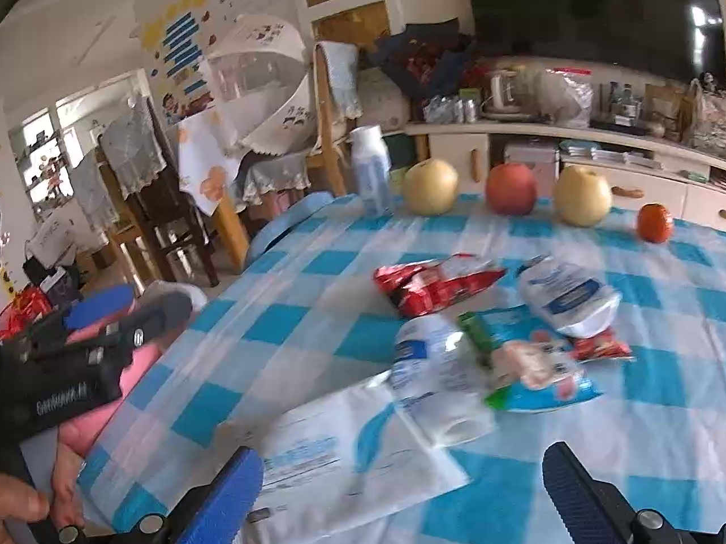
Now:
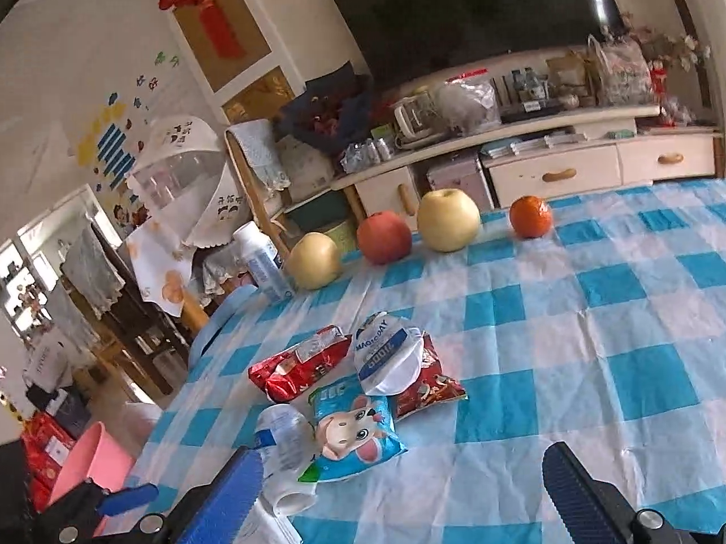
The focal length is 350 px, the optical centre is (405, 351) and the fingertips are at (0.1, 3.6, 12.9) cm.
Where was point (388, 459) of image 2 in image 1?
[582, 400]
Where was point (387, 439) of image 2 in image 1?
[585, 379]
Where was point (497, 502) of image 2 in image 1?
[666, 459]
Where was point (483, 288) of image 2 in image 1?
[618, 270]
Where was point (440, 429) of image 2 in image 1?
[609, 383]
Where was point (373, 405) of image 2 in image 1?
[559, 343]
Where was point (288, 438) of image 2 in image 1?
[447, 356]
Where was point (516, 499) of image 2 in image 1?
[679, 459]
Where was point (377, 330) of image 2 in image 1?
[550, 272]
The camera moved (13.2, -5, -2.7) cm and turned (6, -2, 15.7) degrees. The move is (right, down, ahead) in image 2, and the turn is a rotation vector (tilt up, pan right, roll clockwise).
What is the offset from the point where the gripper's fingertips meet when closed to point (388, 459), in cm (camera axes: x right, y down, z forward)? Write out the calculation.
Same point in image 1: (582, 400)
Lens distortion: too large to triangulate
Depth ≈ 21.6 cm
Right of the camera ≈ -1.1 cm
Down from the camera ≈ 6.9 cm
From the fingertips = (right, down, depth) − fingertips = (-1.1, 6.9, 21.6) − (0.1, 3.6, 12.9) = (-1.2, 3.3, 8.7) cm
Is that point where the fingertips would close? no
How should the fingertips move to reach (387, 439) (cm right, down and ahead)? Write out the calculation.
Same point in image 1: (585, 379)
Lens distortion: too large to triangulate
Depth ≈ 21.6 cm
Right of the camera = (x − centre x) × depth ÷ focal length = (387 − 405) × 21.6 ÷ 350 = -1.1 cm
Down from the camera = (y − centre y) × depth ÷ focal length = (439 − 351) × 21.6 ÷ 350 = 5.4 cm
From the fingertips = (right, down, depth) − fingertips = (-1.1, 5.4, 21.6) − (0.1, 3.6, 12.9) = (-1.2, 1.8, 8.7) cm
Is that point where the fingertips would close? no
